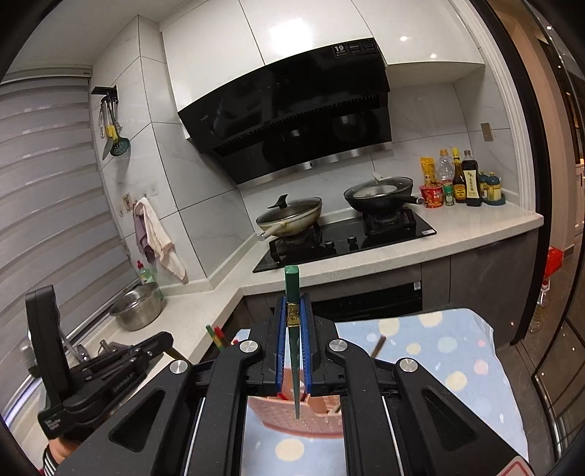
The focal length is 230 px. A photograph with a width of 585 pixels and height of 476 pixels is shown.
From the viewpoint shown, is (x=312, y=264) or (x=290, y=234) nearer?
(x=312, y=264)

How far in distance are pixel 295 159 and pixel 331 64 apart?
0.545 meters

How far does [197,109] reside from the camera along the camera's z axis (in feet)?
2.589

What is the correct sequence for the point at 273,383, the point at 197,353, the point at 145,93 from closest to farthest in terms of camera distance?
the point at 273,383 → the point at 197,353 → the point at 145,93

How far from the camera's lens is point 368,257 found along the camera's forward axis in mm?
754

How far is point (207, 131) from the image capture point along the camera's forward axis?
87.1cm

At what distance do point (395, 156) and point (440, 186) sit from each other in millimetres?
298

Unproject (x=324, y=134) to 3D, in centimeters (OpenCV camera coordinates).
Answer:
(14.9, -53.9, 99.8)

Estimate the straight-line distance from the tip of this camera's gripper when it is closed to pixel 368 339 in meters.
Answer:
0.434

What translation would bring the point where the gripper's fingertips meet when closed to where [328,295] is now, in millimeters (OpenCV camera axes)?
(124, 141, 666)

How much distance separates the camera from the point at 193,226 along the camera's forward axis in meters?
0.872

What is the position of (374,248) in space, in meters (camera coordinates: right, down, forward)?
(0.294, 0.009, 0.794)

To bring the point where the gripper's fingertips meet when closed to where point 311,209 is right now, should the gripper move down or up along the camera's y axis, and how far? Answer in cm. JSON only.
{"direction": "up", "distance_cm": 19.2}

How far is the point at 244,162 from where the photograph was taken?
3.679 feet

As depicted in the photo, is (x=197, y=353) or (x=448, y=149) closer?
(x=197, y=353)

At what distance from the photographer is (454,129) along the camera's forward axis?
3.028ft

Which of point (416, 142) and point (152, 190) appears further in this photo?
point (416, 142)

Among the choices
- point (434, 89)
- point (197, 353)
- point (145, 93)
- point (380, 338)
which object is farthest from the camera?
point (434, 89)

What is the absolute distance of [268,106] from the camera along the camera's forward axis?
79.3 cm

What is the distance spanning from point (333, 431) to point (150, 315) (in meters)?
0.806

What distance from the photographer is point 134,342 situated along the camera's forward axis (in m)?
0.636

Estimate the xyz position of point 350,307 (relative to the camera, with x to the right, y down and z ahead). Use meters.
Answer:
(0.208, 0.227, 0.805)

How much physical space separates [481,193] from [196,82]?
1.433 m

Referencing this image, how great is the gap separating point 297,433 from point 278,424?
0.039 metres

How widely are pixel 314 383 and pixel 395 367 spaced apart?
0.029 m

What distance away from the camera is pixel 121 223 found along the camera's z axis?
89.2 cm

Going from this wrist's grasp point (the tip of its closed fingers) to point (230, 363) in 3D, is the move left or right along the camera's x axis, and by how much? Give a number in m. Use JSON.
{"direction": "left", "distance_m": 0.022}
